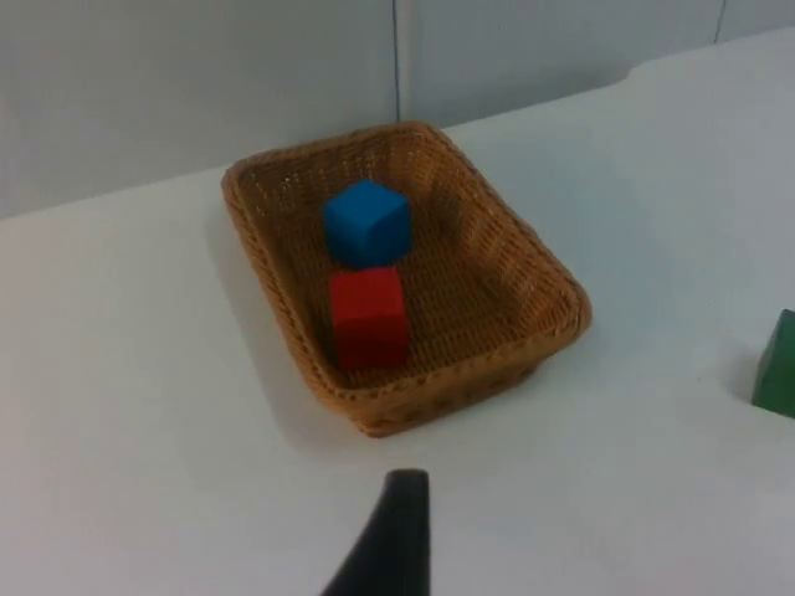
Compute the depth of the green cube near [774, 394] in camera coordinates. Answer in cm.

Its depth is about 51.2 centimeters.

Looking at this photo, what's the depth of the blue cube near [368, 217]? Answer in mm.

It's 584 millimeters away.

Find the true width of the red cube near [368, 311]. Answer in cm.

About 4.9 centimeters across.

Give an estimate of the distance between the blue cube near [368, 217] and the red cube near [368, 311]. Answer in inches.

~4.0 inches

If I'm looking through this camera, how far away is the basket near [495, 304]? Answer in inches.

Close to 23.0 inches.

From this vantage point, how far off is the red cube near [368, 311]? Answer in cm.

51.1 centimeters from the camera.

